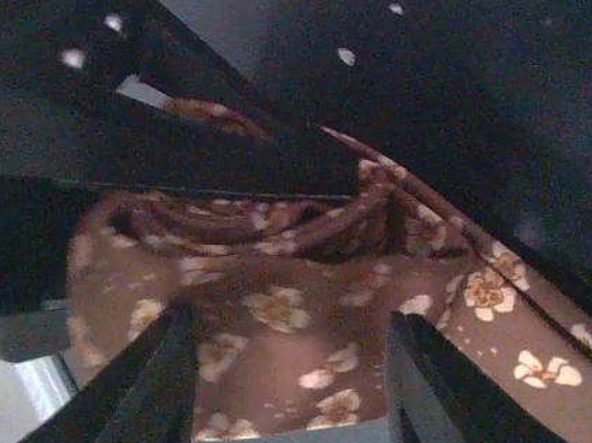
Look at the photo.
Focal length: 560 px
Along the camera's viewing axis, the cloth at column 295, row 285 is 10.2 cm out.
